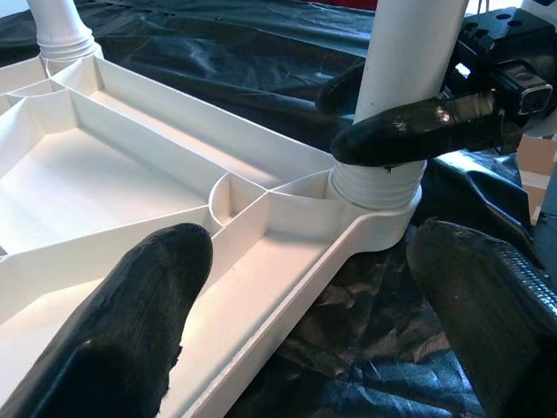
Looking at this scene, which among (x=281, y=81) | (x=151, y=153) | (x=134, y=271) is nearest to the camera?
(x=134, y=271)

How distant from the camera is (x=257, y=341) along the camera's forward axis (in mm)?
142

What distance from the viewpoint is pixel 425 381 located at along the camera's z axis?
0.517ft

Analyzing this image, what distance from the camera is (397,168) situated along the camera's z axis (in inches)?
6.87

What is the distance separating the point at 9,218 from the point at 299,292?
176mm

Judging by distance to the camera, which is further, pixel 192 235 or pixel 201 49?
pixel 201 49

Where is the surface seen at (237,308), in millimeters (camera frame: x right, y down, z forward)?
(-20, 49, 175)

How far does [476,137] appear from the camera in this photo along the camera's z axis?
0.157m

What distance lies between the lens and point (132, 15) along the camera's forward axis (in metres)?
0.458

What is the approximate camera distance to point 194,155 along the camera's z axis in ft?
0.724

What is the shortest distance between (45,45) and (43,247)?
0.710ft

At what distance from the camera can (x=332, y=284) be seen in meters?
0.195

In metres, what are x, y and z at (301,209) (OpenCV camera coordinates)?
(0.013, 0.000, 0.202)

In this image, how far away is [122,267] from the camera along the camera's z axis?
0.070 meters

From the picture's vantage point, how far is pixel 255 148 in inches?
9.87

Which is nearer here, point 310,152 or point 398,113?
point 398,113

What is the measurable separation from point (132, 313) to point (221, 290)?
4.81 inches

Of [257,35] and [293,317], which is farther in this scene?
[257,35]

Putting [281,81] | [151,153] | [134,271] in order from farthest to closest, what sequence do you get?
1. [281,81]
2. [151,153]
3. [134,271]

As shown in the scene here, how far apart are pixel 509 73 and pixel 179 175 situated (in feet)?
0.623

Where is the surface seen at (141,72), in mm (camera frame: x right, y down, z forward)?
(-133, -132, 350)

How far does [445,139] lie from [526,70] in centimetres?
4.0

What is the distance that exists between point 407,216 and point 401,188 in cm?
2.2
